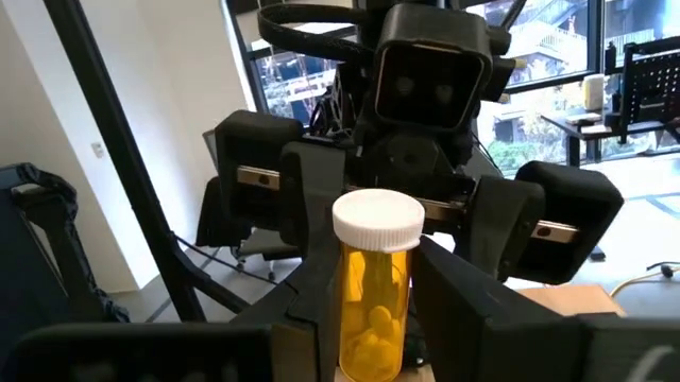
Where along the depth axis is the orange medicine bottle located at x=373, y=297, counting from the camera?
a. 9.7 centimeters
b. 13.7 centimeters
a. 9.7 centimeters
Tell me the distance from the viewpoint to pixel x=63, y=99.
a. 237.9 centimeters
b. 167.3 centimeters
a. 237.9 centimeters
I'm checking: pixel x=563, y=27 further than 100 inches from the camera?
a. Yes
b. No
a. Yes
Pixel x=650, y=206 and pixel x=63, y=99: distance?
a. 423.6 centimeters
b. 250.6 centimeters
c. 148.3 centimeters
a. 423.6 centimeters
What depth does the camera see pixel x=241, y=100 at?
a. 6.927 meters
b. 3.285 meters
b. 3.285 meters
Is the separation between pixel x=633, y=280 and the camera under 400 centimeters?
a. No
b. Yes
b. Yes
